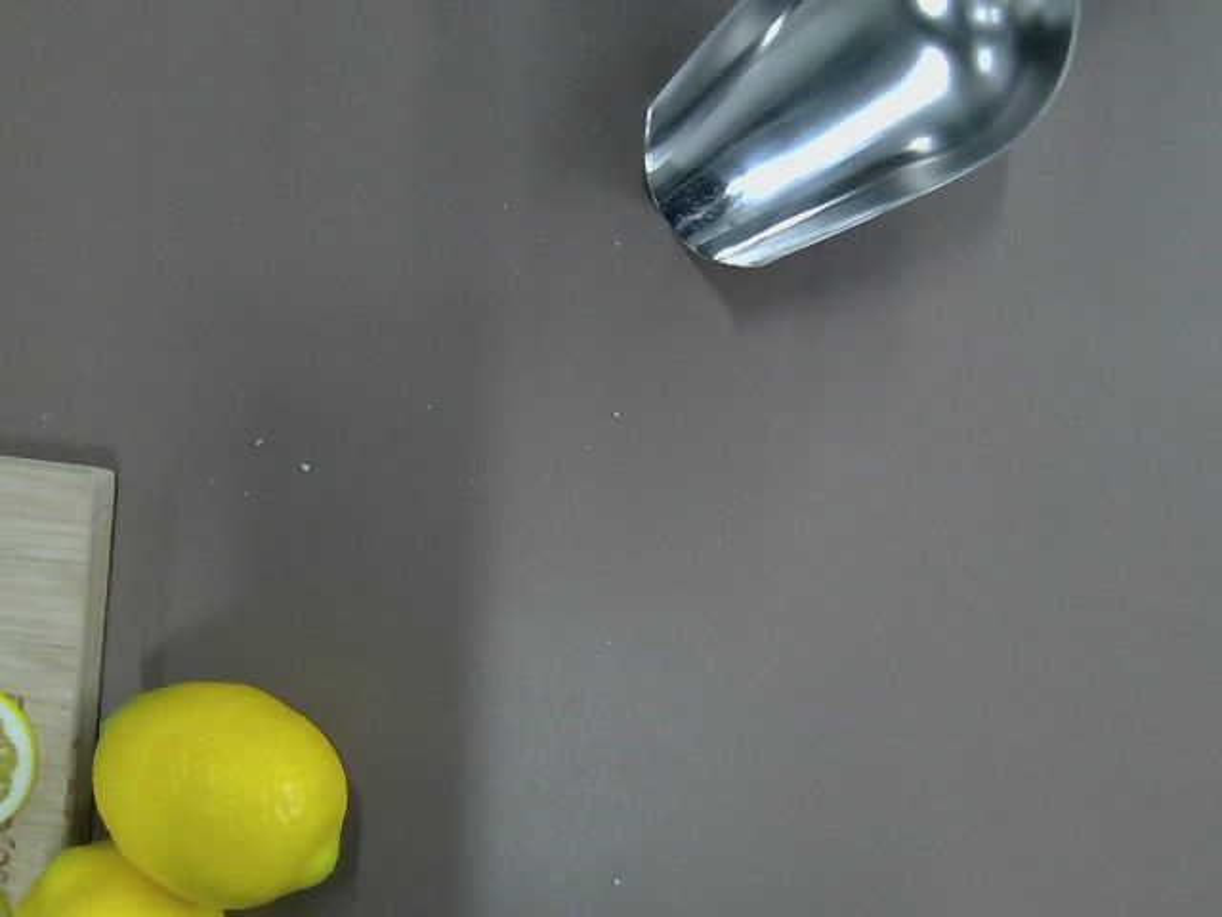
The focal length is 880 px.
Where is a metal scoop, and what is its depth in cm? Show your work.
Pixel: (821, 113)
Edges: (646, 132), (1022, 132)
Apparent size = 1022 - 646 = 376 px
Physical size: about 12.6 cm
Distance from the camera = focal length * physical size / apparent size = 880 * 12.6 / 376 = 29.5 cm
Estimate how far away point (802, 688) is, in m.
0.343
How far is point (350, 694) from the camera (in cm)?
34.0
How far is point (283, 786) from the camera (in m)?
0.290
